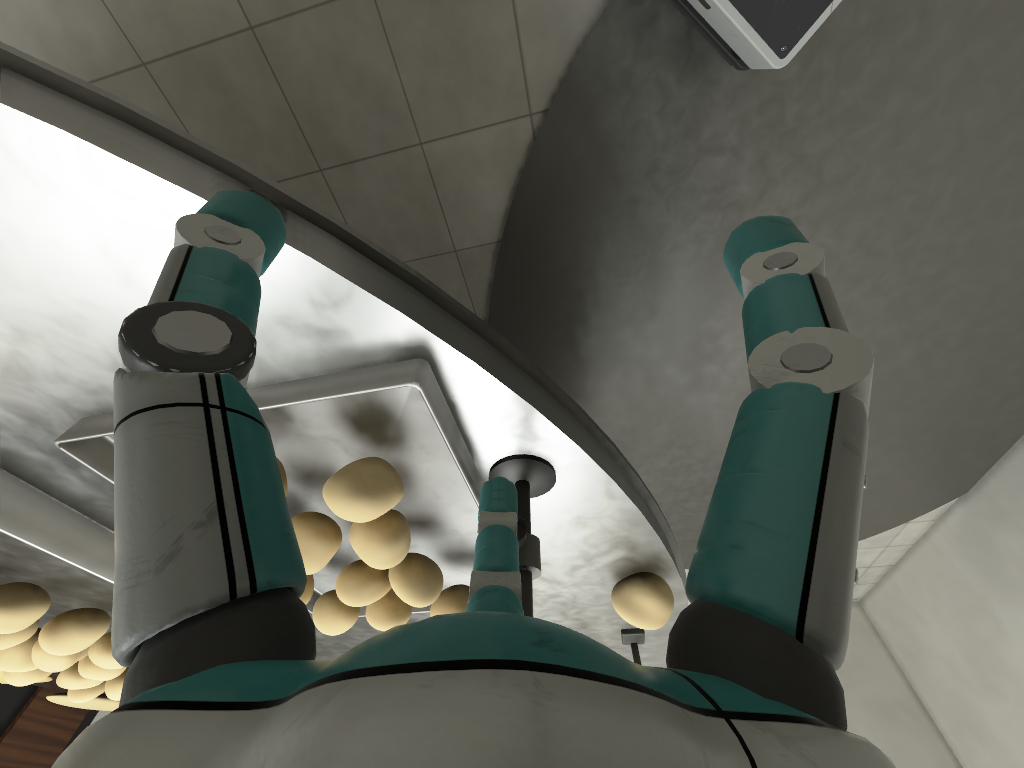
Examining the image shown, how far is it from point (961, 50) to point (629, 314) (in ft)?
3.07

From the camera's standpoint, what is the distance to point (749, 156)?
101.8 centimetres

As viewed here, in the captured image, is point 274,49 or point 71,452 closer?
point 71,452

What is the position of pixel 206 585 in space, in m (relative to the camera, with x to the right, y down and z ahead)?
(-0.035, 0.023, 0.044)

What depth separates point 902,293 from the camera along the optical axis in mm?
1270

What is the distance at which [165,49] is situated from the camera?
90.1 cm

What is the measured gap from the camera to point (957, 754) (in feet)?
7.60

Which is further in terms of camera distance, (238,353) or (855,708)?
(855,708)

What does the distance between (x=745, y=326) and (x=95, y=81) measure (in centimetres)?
156.9

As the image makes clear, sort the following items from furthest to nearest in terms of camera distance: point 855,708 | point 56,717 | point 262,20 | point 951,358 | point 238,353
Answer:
point 855,708 → point 56,717 → point 951,358 → point 262,20 → point 238,353

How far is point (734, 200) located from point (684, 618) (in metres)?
1.33

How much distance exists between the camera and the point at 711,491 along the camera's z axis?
202.8 cm

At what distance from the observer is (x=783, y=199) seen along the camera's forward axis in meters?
1.09

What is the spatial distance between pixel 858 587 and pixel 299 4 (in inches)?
170.94

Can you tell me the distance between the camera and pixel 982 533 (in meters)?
1.96

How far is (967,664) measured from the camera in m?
2.16

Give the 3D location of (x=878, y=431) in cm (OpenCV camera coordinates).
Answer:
(165.1, 21.4, 170.8)

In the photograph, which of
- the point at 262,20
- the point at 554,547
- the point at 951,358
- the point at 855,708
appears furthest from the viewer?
the point at 855,708

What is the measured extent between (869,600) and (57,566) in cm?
438.7

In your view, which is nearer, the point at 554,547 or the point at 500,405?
the point at 500,405

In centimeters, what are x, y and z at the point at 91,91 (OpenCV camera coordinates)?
(-35.3, -24.6, 31.8)

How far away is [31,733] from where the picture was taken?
6.155 feet

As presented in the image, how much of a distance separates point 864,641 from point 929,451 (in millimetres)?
1994
